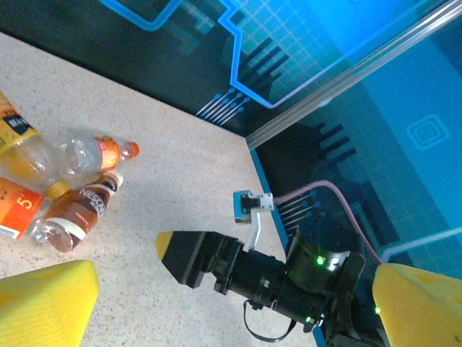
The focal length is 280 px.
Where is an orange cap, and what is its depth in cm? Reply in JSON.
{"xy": [135, 146], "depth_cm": 53.6}
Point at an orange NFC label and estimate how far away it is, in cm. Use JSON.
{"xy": [19, 202], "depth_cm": 31.6}
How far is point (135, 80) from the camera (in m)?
0.649
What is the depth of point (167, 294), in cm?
47.4
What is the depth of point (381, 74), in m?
0.802
